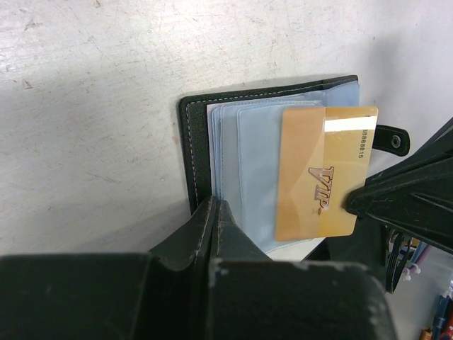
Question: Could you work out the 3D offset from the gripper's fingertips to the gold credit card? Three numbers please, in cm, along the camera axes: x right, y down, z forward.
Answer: (6.1, -3.3, 0.4)

